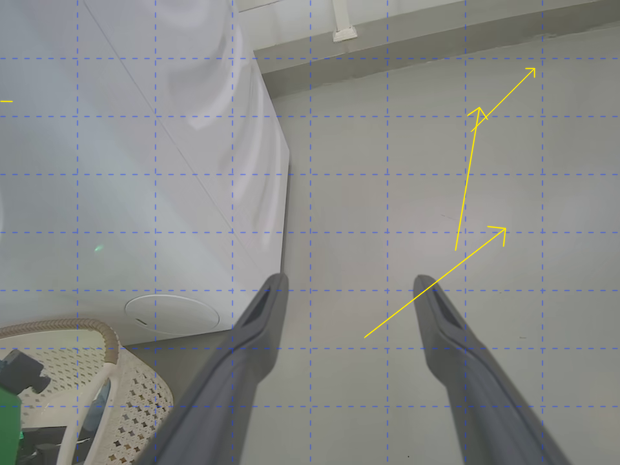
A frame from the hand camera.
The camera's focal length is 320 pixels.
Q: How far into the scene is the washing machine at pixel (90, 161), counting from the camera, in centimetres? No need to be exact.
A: 25
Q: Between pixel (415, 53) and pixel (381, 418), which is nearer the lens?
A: pixel (381, 418)
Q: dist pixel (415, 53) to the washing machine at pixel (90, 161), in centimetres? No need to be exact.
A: 93
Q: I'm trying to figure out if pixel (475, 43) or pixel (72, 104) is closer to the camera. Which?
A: pixel (72, 104)
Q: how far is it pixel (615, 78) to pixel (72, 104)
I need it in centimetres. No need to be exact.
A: 98
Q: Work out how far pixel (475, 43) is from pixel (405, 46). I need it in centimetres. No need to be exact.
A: 19
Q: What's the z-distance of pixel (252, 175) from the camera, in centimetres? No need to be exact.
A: 49
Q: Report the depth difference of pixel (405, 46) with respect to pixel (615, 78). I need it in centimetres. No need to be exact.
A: 25
